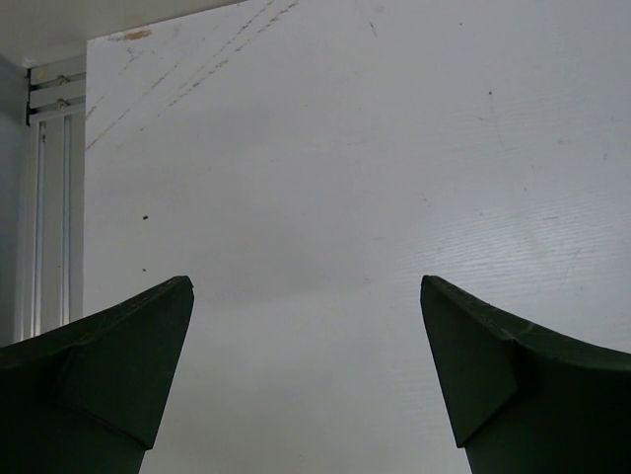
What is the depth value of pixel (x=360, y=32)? 36.0 cm
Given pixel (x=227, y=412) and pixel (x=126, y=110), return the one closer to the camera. pixel (x=227, y=412)
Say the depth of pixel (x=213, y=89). 36.9 cm
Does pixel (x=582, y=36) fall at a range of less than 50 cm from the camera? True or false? true
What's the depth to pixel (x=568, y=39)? 32.9 cm
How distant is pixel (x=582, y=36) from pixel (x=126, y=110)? 42.1 cm
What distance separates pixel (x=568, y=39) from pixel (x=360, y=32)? 18.0 cm
